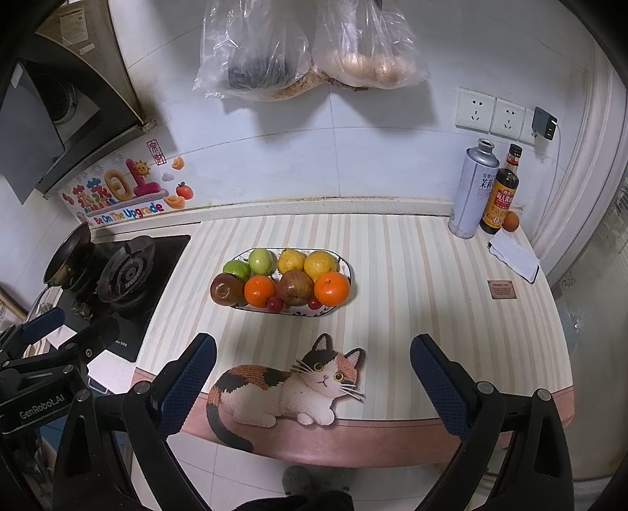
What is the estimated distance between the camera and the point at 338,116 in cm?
42.4

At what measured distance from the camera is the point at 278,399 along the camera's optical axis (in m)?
0.366

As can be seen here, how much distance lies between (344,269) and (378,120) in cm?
31.9

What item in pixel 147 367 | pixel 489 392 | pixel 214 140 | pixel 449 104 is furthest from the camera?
pixel 214 140

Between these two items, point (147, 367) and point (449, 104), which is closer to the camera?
point (449, 104)

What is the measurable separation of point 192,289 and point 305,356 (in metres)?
0.326

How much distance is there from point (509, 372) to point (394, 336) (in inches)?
9.95

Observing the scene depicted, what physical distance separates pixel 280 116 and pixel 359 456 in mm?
641

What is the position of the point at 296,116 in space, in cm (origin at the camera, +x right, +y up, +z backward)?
(-3.3, 31.2, -43.4)

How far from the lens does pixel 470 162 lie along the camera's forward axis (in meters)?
0.387

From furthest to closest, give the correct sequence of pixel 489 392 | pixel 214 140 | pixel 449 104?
pixel 214 140, pixel 449 104, pixel 489 392

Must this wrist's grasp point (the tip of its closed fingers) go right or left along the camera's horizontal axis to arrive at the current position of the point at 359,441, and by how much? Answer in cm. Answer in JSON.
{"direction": "right", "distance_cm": 7.3}

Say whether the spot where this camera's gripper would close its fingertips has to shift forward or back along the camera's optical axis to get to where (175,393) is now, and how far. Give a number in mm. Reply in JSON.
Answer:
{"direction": "back", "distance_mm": 58}

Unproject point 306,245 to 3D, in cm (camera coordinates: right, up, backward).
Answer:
(-1.4, 5.0, -57.0)

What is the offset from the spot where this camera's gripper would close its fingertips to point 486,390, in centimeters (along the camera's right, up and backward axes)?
(6.2, -0.8, 6.6)

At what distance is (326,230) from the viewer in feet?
1.943

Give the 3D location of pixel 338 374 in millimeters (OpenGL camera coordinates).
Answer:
(44, -180, -381)

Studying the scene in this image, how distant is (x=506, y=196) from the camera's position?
414 millimetres

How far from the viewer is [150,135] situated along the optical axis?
0.462m

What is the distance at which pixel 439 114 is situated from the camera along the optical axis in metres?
0.374

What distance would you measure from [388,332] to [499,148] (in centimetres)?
49.1

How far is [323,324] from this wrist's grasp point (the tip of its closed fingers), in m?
0.322

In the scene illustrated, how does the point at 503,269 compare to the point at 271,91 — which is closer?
the point at 271,91

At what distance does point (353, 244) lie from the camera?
0.552 metres

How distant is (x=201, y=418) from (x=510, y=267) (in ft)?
2.417

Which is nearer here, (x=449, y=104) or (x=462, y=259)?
(x=449, y=104)

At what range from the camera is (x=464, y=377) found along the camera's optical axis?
0.241 feet
